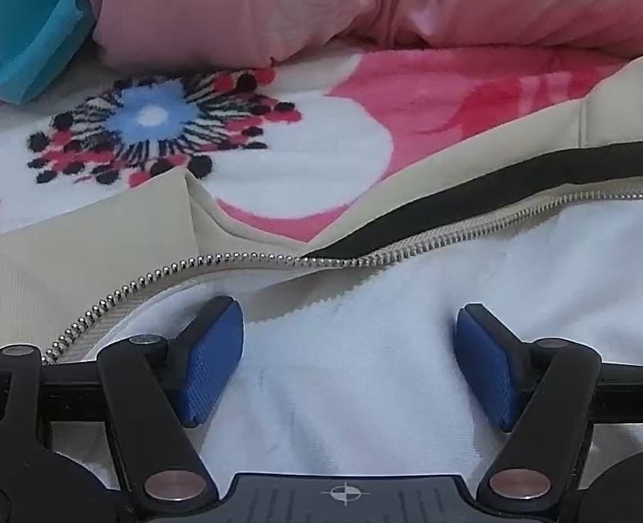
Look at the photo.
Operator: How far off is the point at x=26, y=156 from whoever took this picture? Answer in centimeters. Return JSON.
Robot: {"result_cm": 25.8}
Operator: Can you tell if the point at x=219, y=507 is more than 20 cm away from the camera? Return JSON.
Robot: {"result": false}
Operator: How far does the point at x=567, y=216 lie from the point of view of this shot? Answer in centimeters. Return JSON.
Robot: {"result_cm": 18.1}
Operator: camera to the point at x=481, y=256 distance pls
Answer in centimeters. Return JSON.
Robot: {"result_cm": 17.3}
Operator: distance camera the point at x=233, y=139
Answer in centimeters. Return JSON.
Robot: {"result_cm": 26.6}
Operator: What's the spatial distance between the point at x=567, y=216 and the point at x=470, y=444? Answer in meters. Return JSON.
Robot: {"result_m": 0.092}
